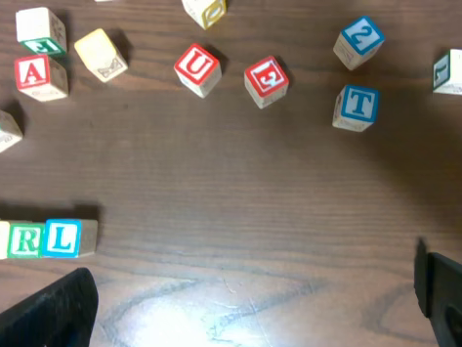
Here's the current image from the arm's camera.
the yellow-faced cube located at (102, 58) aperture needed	0.030 meters
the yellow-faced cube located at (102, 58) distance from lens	0.280 meters
